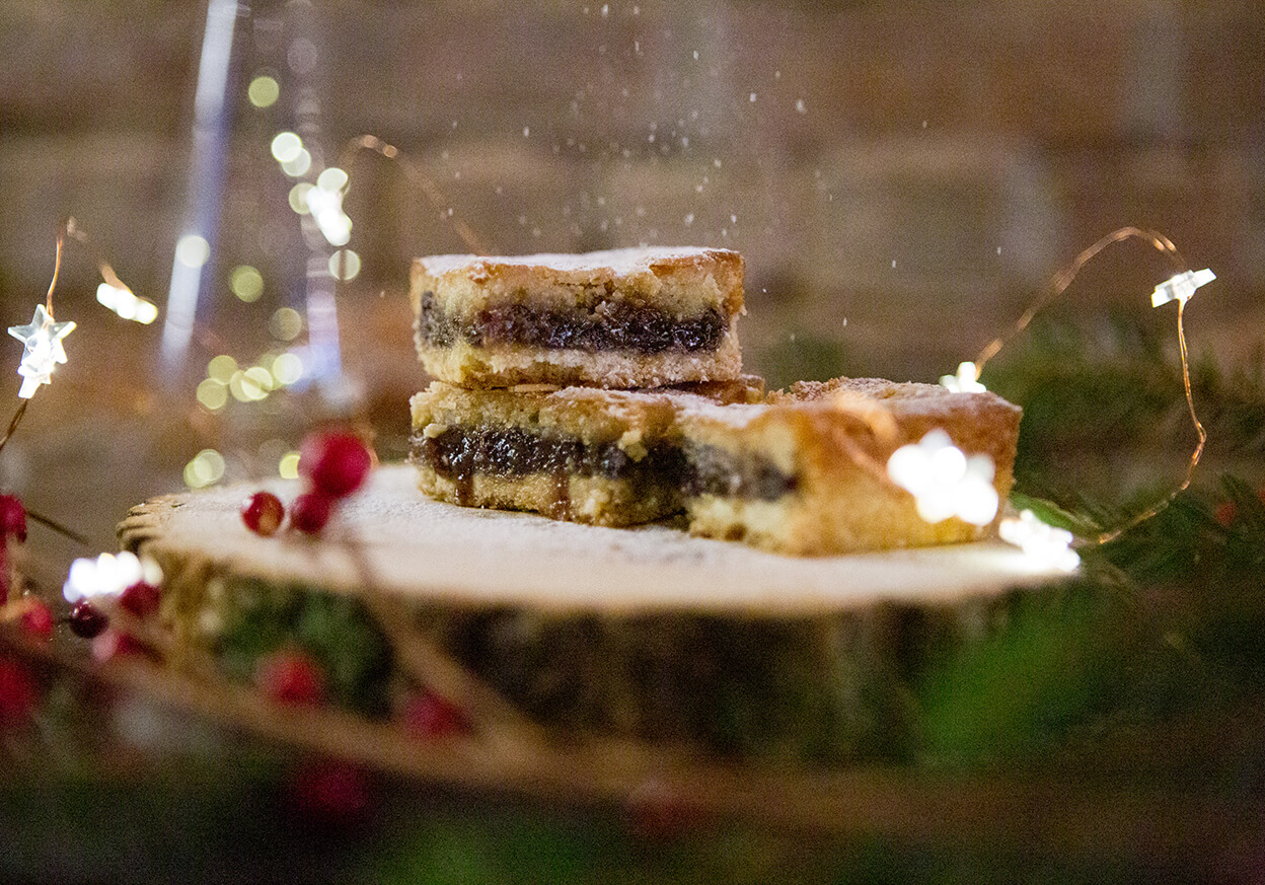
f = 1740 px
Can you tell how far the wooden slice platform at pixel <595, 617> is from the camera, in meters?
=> ~0.326 meters
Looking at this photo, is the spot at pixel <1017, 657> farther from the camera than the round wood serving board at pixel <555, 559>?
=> no
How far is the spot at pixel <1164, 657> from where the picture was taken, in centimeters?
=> ~33.4 centimeters
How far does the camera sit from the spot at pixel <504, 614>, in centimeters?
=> ~32.9 centimeters
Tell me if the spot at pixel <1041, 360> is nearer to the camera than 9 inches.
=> no
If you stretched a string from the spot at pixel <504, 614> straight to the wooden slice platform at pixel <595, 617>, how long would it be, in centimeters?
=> ~1.7 centimeters
